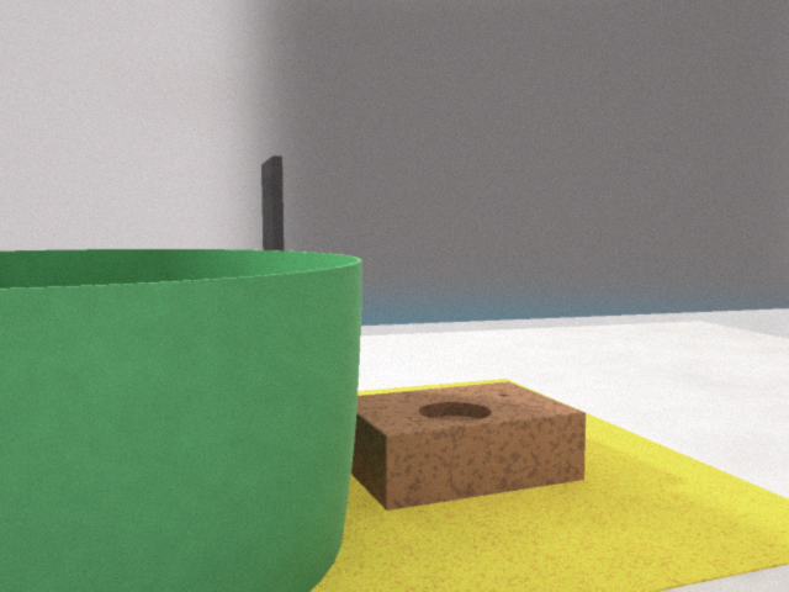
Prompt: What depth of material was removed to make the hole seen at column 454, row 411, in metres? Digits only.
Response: 0.006

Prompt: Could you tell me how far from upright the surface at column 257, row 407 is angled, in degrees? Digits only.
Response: 3

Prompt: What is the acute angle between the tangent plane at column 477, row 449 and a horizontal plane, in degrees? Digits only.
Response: 90

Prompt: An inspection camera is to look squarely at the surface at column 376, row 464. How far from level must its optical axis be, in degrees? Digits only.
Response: 0

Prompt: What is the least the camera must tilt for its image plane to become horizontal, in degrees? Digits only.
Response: 84

